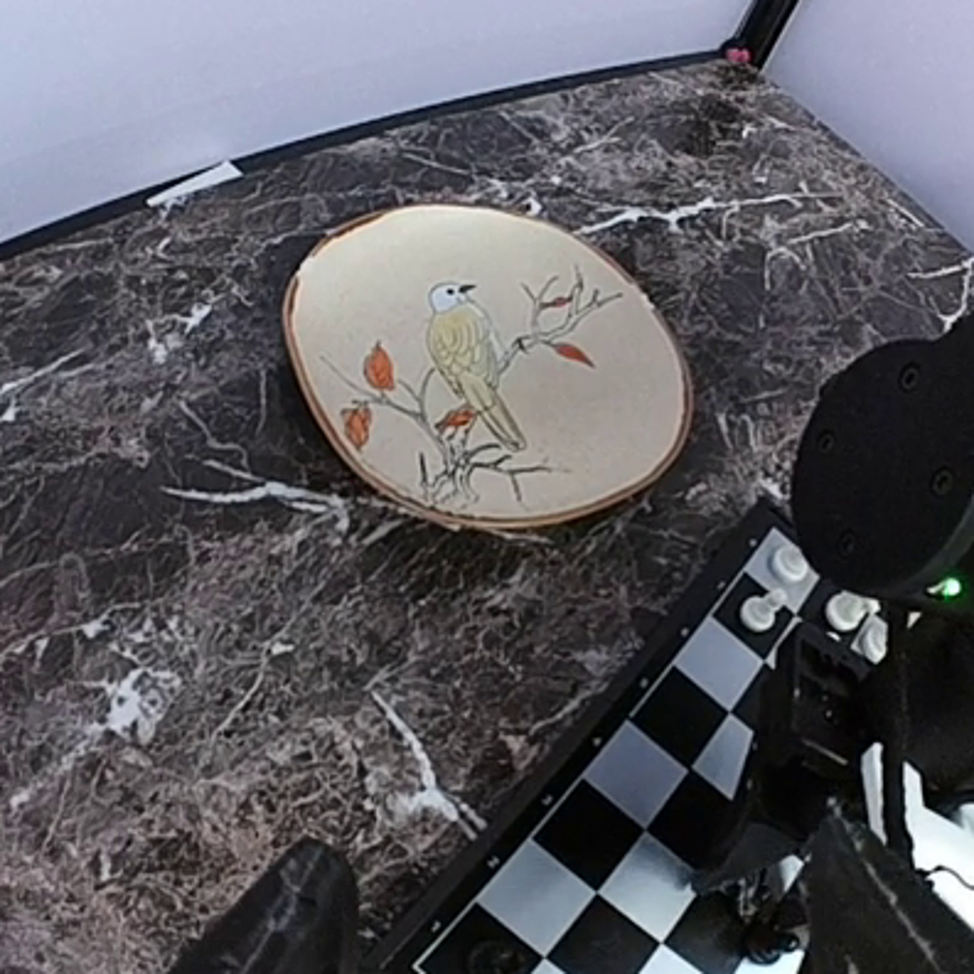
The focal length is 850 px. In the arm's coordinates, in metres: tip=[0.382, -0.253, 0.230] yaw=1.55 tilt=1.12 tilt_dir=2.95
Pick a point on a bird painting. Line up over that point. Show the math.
Bird painting: pixel (490, 367)
Where the gripper would land: (386, 952)
Error right in the image ~ 0.025 m
Error up in the image ~ 0.264 m
Image right, in the arm's axes = (cos(yaw), sin(yaw)) = (cos(1.55), sin(1.55)) = (0.021, 1.000)
Image up, in the arm's axes = (-sin(yaw), cos(yaw)) = (-1.000, 0.021)
Move = error right * image right + error up * image up = 0.025 * (0.021, 1.000) + 0.264 * (-1.000, 0.021) = (-0.263, 0.031) m
Goal = tip + move = (0.382, -0.253) + (-0.263, 0.031) = (0.119, -0.222) m
Distance to move = sqrt((-0.263)**2 + 0.031**2) = 0.265 m
Lined up already (within 0.02 m)? 0.265 >= 0.02, so no
